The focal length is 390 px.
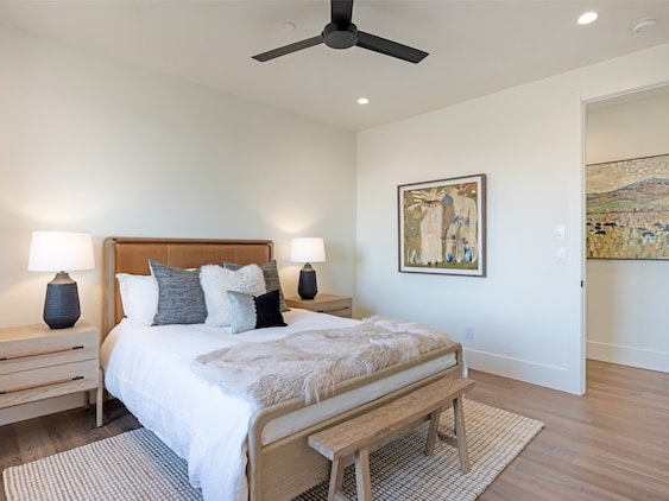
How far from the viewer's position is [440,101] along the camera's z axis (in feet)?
12.8

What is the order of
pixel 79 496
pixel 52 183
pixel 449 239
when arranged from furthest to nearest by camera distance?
pixel 449 239
pixel 52 183
pixel 79 496

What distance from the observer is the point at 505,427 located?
2.59 meters

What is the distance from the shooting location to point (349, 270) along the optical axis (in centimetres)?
493

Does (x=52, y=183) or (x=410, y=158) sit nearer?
(x=52, y=183)

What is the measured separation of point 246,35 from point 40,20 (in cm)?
133

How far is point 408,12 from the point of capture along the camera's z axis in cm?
239

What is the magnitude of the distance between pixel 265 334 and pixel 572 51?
305cm

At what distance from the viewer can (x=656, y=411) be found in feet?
9.42

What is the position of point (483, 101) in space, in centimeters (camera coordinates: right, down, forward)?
(146, -147, 379)

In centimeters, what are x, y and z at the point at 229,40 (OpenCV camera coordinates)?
(-74, -149, 273)

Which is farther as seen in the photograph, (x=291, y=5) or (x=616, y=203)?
(x=616, y=203)

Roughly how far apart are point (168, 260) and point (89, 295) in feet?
2.00

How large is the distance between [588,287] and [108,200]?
4.83m

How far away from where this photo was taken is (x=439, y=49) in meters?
2.84

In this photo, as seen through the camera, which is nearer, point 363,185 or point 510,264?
point 510,264

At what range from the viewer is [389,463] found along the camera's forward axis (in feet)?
7.14

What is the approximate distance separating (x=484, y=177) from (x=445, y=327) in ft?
5.26

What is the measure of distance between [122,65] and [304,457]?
10.4 ft

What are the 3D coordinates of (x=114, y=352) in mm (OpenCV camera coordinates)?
(-1493, 690, 2610)

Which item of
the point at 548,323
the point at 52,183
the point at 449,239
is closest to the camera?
the point at 52,183

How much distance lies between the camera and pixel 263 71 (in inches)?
127

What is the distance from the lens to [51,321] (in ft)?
8.05
